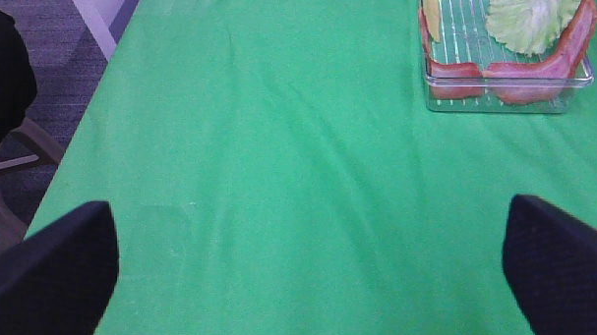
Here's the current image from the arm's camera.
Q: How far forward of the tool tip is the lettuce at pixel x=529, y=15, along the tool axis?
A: about 14.7 inches
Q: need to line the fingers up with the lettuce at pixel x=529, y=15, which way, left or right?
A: right
